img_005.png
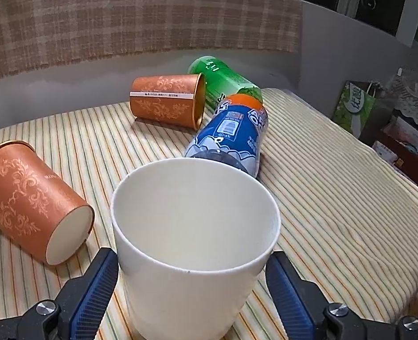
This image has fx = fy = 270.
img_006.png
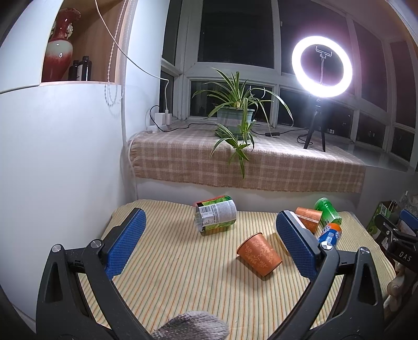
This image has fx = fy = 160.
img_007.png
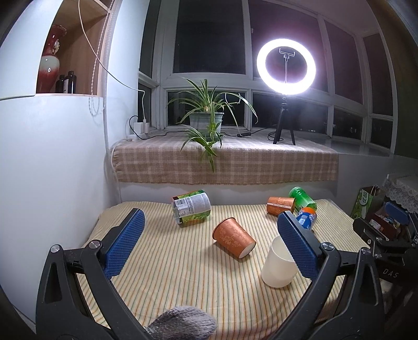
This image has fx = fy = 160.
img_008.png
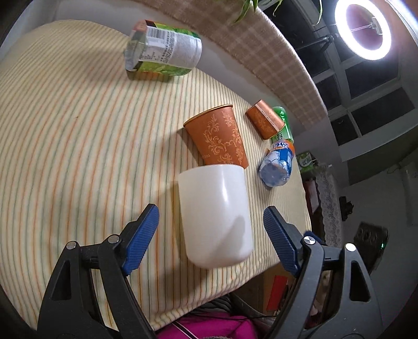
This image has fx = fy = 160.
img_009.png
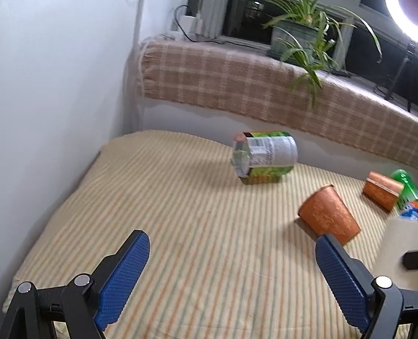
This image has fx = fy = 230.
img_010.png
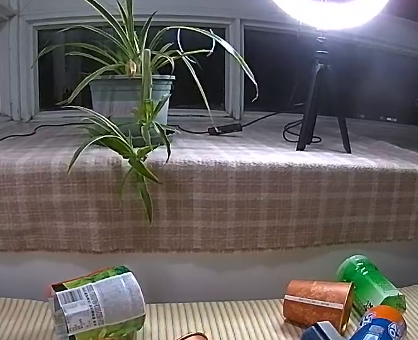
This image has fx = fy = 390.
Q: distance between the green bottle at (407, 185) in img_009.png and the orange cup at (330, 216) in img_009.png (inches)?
12.7

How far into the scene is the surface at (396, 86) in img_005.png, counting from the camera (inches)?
35.2

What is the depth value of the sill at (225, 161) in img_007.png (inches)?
21.4

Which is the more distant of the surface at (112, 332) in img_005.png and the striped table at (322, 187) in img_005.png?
striped table at (322, 187) in img_005.png

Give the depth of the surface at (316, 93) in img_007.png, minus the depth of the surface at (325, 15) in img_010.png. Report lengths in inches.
21.0

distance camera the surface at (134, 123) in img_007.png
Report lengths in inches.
27.3

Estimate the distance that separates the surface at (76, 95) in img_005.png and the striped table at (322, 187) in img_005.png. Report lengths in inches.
14.6

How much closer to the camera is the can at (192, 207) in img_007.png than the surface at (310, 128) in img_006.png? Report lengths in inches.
3.9

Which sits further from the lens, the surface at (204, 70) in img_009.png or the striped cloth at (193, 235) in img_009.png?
surface at (204, 70) in img_009.png

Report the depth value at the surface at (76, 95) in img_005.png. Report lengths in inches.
14.8

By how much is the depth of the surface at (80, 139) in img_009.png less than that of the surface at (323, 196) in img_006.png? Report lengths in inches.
4.7

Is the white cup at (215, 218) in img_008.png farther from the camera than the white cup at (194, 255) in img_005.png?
nope

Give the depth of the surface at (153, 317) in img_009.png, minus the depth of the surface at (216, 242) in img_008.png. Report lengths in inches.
2.4

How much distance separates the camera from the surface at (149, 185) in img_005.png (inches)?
5.3

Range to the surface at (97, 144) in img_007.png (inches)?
18.3

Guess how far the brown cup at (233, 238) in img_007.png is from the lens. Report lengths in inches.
12.5

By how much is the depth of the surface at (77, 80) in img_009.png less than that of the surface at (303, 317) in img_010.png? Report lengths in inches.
5.7

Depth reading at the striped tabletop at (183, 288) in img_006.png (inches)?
9.5

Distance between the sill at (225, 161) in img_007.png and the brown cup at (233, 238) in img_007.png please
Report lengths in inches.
11.1

